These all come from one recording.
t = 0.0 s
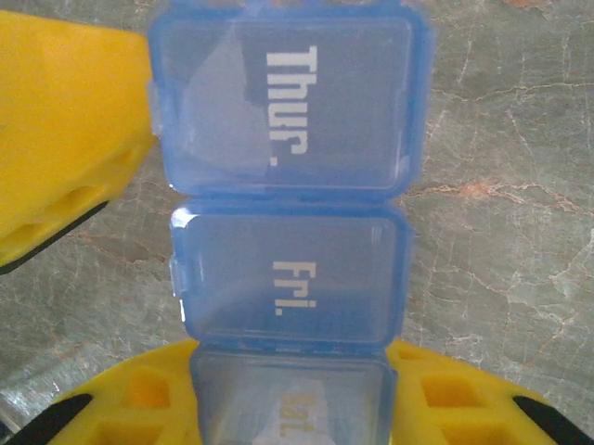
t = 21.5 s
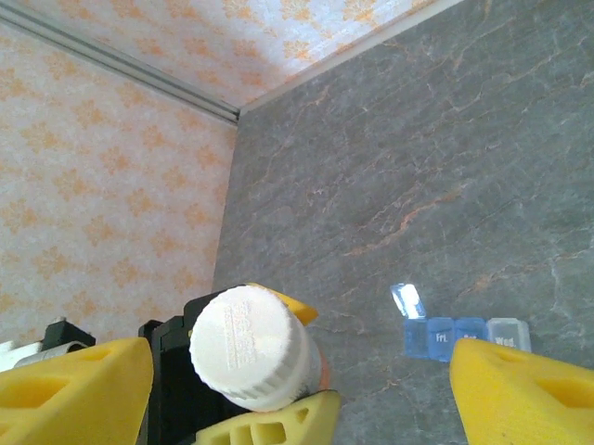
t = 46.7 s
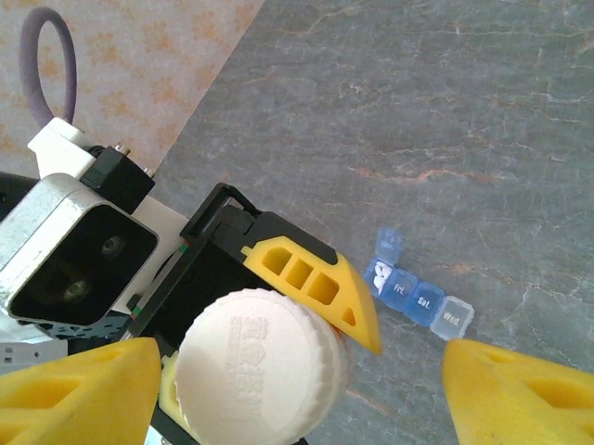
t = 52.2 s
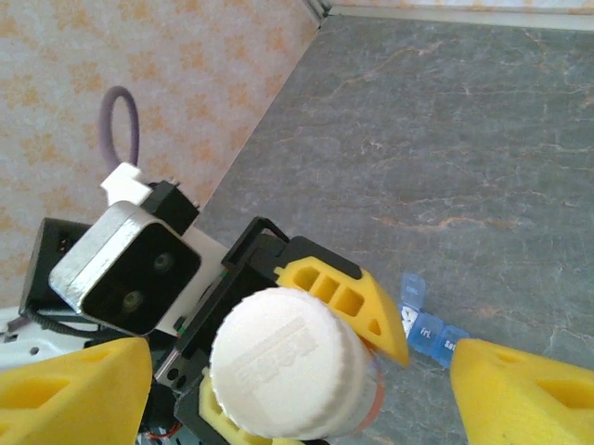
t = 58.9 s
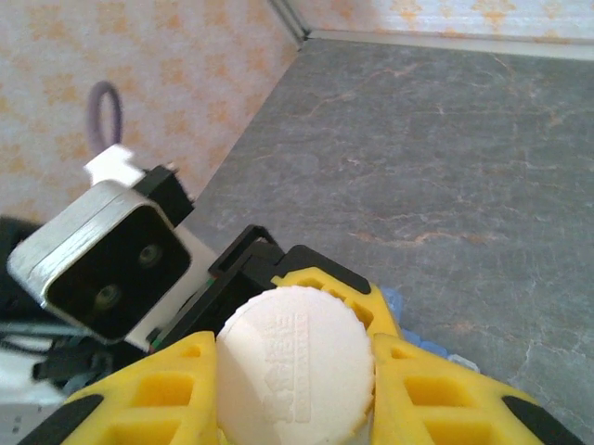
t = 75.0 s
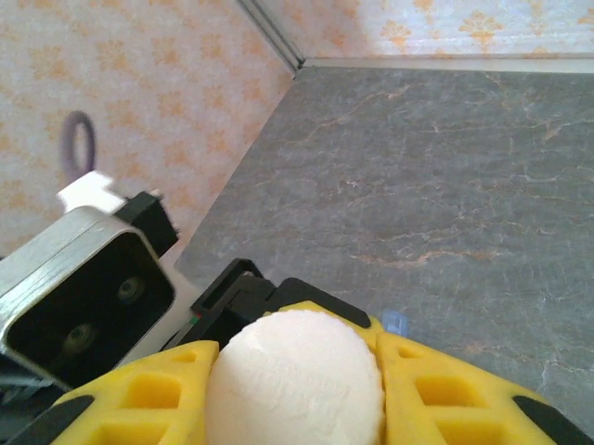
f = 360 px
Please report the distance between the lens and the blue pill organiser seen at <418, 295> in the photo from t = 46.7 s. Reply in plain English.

It's roughly 36.5 centimetres from the lens.

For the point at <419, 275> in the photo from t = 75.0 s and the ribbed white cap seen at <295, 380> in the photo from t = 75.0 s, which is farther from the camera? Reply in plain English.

The more distant is the point at <419, 275> in the photo from t = 75.0 s.

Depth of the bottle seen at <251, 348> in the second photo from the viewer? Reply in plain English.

I'd estimate 13.3 centimetres.

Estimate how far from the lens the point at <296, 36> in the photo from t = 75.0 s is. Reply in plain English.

The point at <296, 36> in the photo from t = 75.0 s sits about 76.4 centimetres away.

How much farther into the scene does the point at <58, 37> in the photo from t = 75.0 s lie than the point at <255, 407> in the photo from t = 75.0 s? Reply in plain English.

Depth difference is 48.4 centimetres.

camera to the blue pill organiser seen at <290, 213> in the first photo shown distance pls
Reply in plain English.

I'd estimate 5.8 centimetres.

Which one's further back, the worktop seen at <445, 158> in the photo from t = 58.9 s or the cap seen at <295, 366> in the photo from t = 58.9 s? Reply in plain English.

The farther one is the worktop.

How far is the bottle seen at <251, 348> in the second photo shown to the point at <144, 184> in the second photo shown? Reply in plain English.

Around 69.7 centimetres, point to point.

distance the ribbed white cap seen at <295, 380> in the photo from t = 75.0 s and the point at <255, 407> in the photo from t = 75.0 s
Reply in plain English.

Roughly 1.0 centimetres.

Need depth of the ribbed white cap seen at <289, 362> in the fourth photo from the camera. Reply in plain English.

About 10.2 centimetres.

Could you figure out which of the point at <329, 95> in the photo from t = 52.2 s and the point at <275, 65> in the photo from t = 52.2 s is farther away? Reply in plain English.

the point at <275, 65> in the photo from t = 52.2 s

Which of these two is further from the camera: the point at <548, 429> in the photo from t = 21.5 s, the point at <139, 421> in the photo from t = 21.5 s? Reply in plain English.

It would be the point at <139, 421> in the photo from t = 21.5 s.

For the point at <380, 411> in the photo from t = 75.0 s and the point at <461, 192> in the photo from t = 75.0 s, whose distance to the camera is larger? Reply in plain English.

That's the point at <461, 192> in the photo from t = 75.0 s.

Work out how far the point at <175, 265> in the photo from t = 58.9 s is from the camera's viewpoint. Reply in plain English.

Roughly 13.3 centimetres.

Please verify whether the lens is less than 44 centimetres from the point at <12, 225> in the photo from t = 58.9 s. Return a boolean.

True

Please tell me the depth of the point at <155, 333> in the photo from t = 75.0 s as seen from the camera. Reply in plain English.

It's about 14.4 centimetres away.

